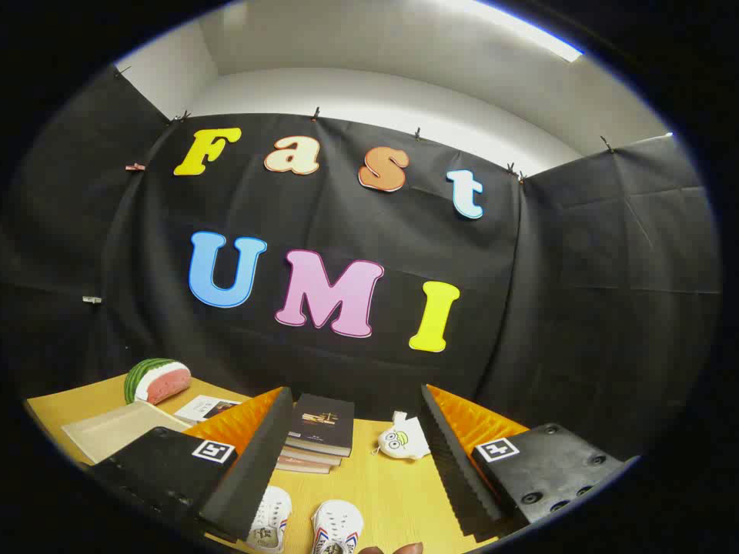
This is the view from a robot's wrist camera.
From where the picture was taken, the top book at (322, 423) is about 531 millimetres away.
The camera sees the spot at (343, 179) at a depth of 1017 millimetres.
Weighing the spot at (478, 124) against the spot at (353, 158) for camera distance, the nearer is the spot at (353, 158).
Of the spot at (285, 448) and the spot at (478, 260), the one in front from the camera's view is the spot at (285, 448).
